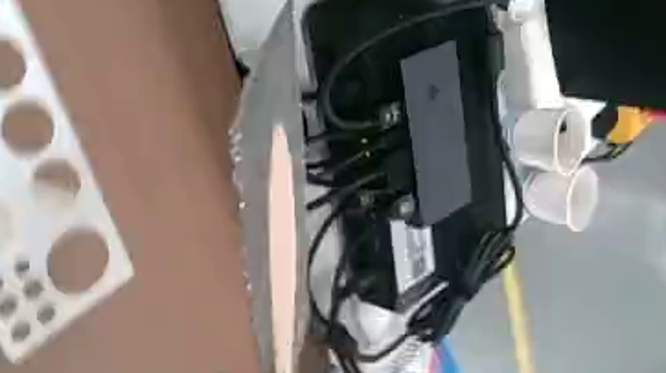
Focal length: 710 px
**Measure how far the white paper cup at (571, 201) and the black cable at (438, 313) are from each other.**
21.4 centimetres

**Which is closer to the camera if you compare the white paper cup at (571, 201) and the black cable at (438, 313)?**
the black cable

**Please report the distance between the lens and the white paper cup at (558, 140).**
71.3 centimetres

